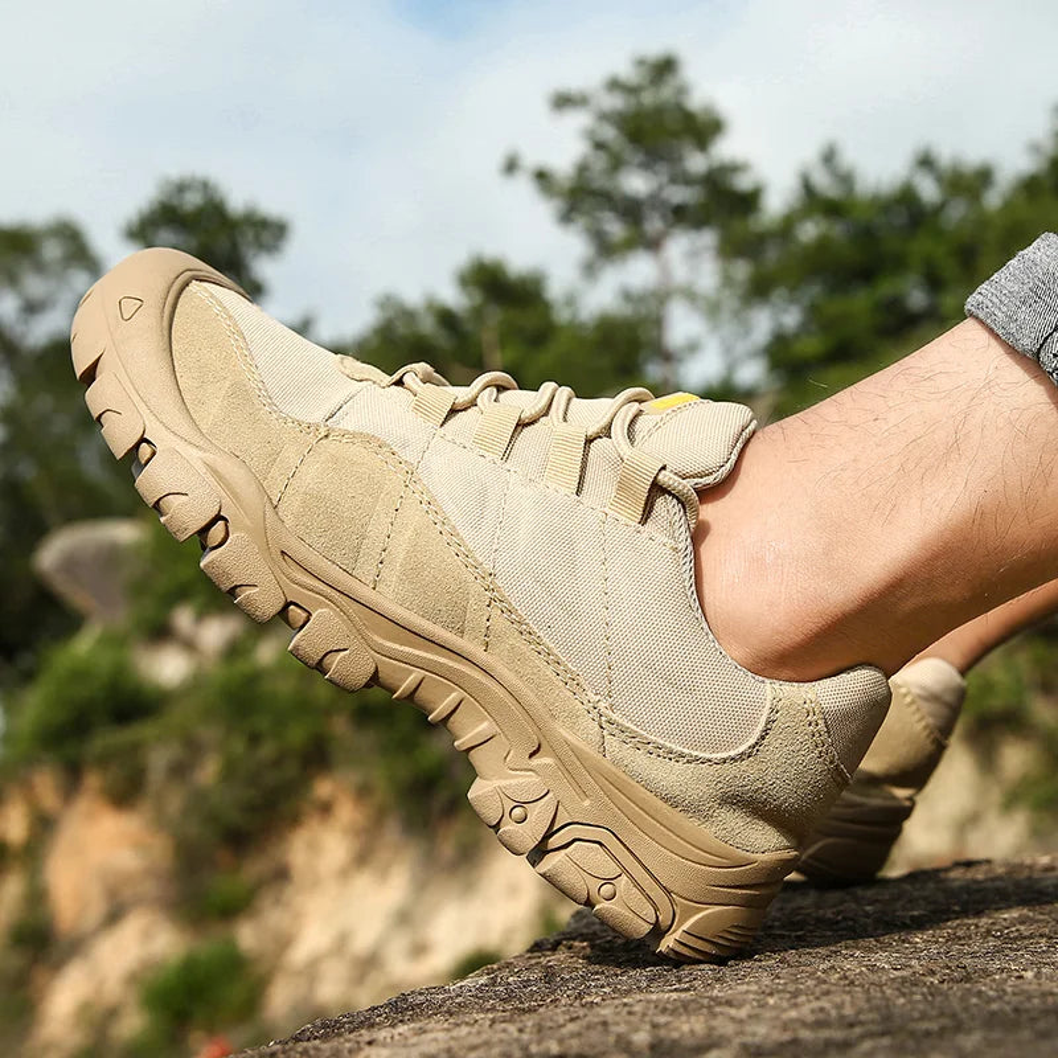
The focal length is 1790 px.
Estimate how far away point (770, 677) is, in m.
0.572
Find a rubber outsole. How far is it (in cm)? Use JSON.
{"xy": [415, 659], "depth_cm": 57.7}
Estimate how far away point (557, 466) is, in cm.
59.2
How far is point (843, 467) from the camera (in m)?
0.566
